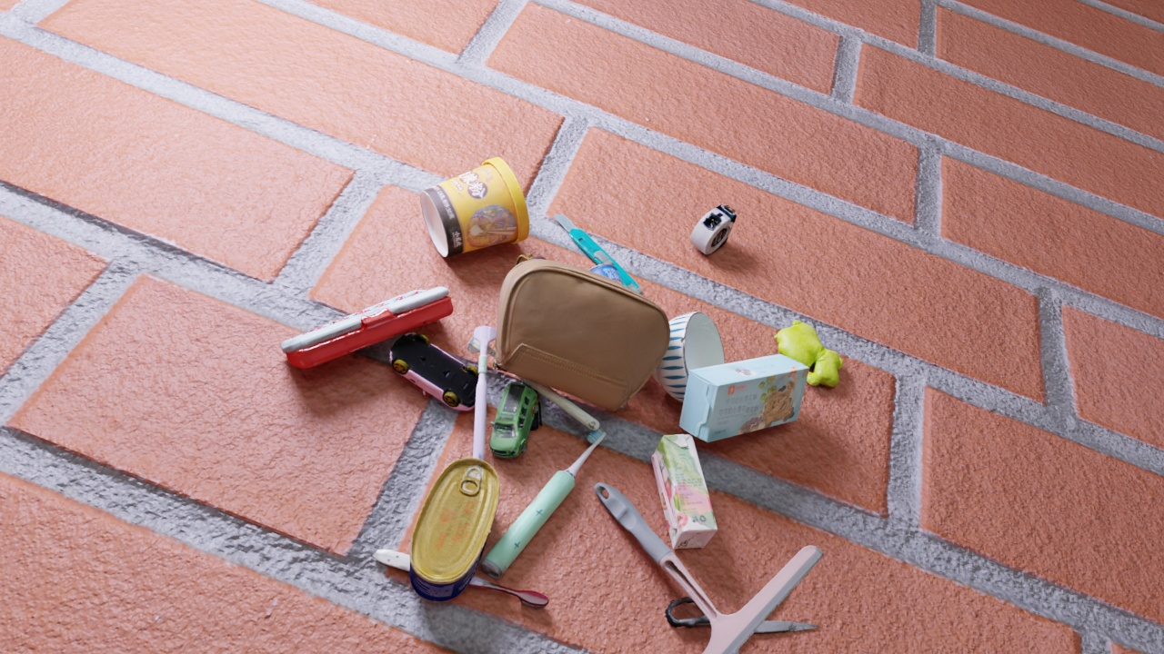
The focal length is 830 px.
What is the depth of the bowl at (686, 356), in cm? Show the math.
Edges: (656, 378), (715, 325)
Physical size ≈ 10.1 cm
Size in the image = √((715 - 656)² + (378 - 325)²) = 79 px
Distance = focal length × physical size / size in the image = 830 × 10.1 / 79 = 106.1 cm
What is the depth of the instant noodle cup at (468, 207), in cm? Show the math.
Edges: (427, 226), (523, 193)
Physical size ≈ 13.7 cm
Size in the image = √((523 - 427)² + (226 - 193)²) = 102 px
Distance = focal length × physical size / size in the image = 830 × 13.7 / 102 = 111.5 cm
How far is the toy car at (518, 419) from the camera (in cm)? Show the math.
Edges: (526, 384), (505, 458)
Physical size ≈ 9.0 cm
Size in the image = √((526 - 505)² + (458 - 384)²) = 77 px
Distance = focal length × physical size / size in the image = 830 × 9.0 / 77 = 97.0 cm
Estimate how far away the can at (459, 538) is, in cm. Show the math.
Edges: (477, 458), (427, 599)
Physical size ≈ 15.5 cm
Size in the image = √((477 - 427)² + (599 - 458)²) = 150 px
Distance = focal length × physical size / size in the image = 830 × 15.5 / 150 = 85.8 cm
